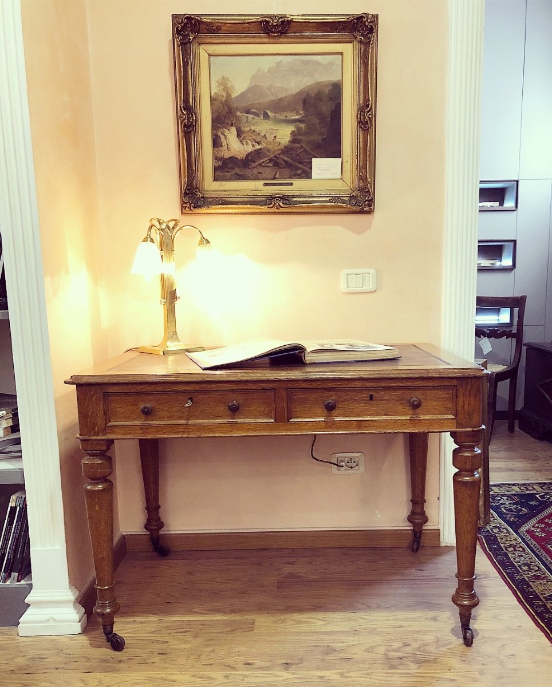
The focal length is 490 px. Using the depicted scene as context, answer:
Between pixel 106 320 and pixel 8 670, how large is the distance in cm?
115

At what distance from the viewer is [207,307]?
75.1 inches

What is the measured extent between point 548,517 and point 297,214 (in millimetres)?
1819

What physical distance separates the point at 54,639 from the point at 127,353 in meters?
0.94

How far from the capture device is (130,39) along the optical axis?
1785 mm

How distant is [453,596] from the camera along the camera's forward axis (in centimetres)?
144

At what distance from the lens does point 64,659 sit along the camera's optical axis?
56.8 inches

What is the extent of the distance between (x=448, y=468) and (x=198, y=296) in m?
1.20

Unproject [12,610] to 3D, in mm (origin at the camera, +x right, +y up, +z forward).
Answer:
(-857, -870, 1587)

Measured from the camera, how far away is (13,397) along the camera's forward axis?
1733mm

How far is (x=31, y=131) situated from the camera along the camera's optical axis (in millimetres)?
1412

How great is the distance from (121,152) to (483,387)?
152cm

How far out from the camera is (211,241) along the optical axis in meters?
1.87

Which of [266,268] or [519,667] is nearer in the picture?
[519,667]

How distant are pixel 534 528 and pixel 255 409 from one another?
5.19 feet

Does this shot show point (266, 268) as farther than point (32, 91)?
Yes

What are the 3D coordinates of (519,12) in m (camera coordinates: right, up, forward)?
(1.81, 2.46, 3.62)

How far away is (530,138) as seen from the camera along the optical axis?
12.2 feet

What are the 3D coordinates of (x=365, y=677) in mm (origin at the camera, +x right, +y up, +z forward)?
(244, -915, 1335)

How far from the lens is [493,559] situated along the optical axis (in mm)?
1904

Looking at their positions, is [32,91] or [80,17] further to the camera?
[80,17]
